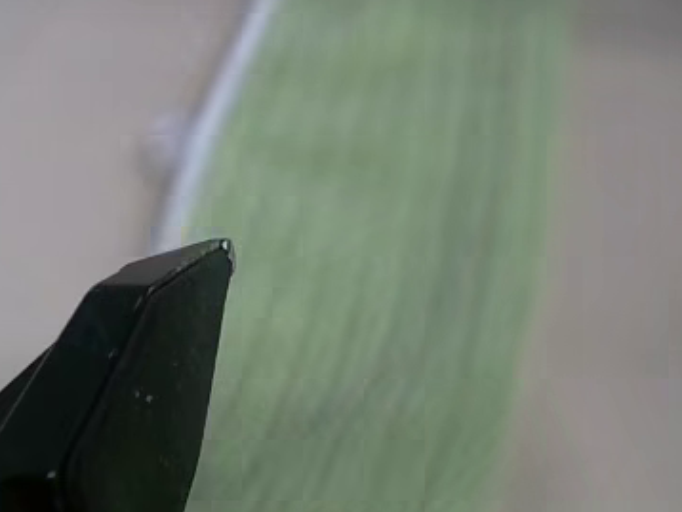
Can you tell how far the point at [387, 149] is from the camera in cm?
24.1
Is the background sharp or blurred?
The background is blurred.
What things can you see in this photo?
A dark gripper finger, a blurry green striped strip, a pale line along its edge, and a greyish-beige surface are in view.
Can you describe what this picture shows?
A dark, scuffed gripper finger pokes in from the lower left over a blurred green striped strip with a pale line along its left edge and greyish-beige areas on both sides.
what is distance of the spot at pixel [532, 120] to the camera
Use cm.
24.3
